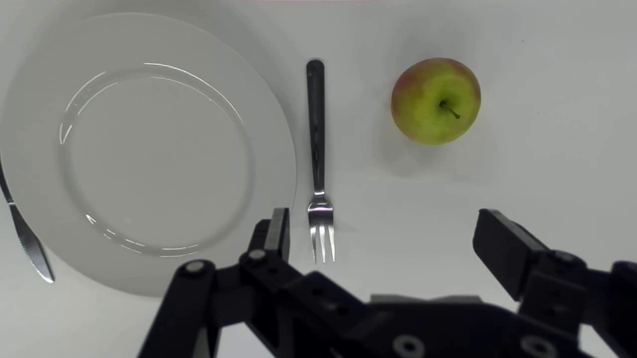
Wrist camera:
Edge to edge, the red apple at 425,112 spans 6.6 centimeters.
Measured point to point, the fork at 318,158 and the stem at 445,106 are 11.9 centimeters apart.
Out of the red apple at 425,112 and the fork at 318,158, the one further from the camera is the fork.
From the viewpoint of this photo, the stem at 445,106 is 25.5 centimeters away.
